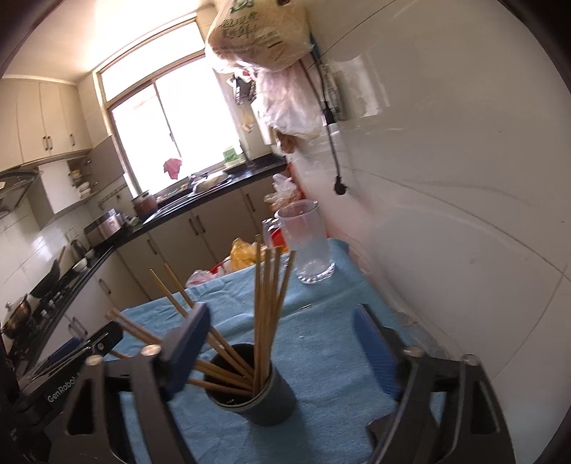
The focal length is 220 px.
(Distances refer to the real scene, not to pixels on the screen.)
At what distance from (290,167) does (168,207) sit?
996 mm

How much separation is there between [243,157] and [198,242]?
827 mm

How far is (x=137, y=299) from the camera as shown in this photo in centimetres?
142.9

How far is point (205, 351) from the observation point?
358 millimetres

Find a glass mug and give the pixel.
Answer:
(309, 250)

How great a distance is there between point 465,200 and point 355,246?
1.717ft

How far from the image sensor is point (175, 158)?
1526 millimetres

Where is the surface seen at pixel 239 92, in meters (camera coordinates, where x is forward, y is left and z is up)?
(1.192, 0.282, 1.036)

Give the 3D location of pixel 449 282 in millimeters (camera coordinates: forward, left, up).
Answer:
(290, -285, -61)

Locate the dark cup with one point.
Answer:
(255, 394)

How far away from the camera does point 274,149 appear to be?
1597mm

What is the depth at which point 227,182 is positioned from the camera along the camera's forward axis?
1.410 metres

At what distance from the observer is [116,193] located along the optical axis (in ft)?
5.355

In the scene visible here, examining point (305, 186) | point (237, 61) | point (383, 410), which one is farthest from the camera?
point (305, 186)

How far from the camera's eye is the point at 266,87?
0.486 meters

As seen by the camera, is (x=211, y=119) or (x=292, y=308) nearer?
(x=292, y=308)

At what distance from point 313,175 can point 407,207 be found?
576 millimetres

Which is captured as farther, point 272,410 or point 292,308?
point 292,308

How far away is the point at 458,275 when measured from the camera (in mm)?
261
